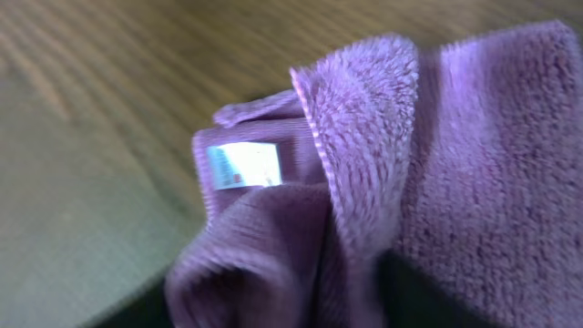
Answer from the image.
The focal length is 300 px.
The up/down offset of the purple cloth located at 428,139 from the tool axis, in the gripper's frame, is 2.9 centimeters up.
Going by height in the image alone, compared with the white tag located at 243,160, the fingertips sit lower.
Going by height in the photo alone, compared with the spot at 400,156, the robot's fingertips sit lower.
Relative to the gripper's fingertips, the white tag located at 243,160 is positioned 2.0 centimeters to the left, 1.8 centimeters up and 4.6 centimeters forward.
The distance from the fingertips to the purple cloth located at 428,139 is 7.8 centimeters.
